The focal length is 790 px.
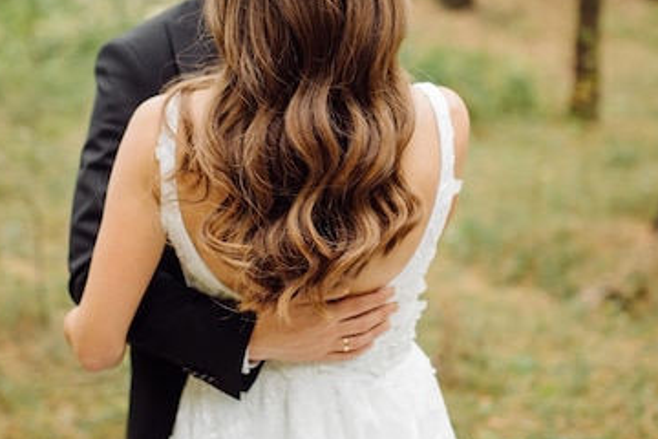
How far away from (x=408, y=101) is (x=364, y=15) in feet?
0.66

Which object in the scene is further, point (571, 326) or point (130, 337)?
point (571, 326)

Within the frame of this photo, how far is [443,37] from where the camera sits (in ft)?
46.5

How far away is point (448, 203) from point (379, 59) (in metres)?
0.40

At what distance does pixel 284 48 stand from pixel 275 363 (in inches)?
27.4

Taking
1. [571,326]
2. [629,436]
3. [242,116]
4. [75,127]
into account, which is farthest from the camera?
[75,127]

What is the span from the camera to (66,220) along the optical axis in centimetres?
668

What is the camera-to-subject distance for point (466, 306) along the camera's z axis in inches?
200

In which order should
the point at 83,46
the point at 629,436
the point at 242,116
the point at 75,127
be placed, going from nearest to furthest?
1. the point at 242,116
2. the point at 629,436
3. the point at 75,127
4. the point at 83,46

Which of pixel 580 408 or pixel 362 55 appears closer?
pixel 362 55

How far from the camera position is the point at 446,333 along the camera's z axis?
14.8ft

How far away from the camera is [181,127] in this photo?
1.40m

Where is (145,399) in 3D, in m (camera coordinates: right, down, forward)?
(-0.43, 0.42, 1.87)

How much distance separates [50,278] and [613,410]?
3635 mm

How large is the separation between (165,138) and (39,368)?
3.26 m

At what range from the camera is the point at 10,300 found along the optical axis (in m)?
4.86

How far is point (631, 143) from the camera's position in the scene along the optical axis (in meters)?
8.99

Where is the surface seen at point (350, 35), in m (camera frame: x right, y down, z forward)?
(0.04, -0.32, 1.37)

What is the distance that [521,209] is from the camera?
266 inches

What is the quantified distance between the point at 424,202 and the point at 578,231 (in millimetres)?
4887

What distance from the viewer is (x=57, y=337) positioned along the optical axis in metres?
4.55

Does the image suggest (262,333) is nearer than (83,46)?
Yes

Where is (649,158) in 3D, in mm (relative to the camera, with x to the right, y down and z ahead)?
(3368, -649, 8375)
